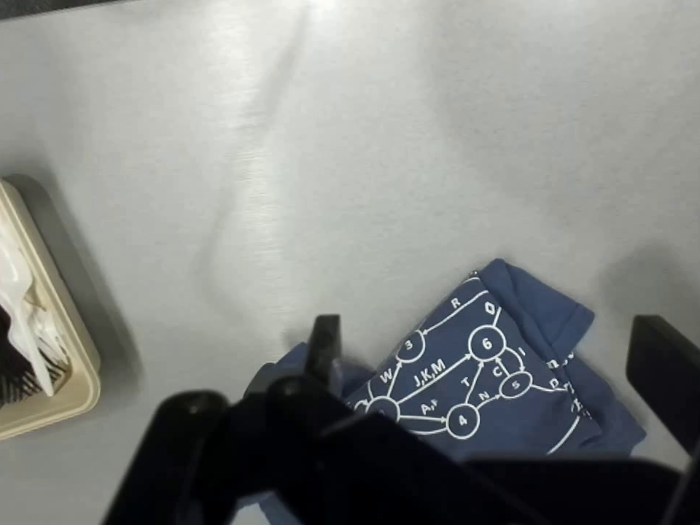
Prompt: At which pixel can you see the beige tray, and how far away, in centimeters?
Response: <56, 401>, 47.5 cm

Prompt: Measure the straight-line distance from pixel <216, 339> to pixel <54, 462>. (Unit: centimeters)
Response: 21.9

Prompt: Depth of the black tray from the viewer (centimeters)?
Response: no black tray in view

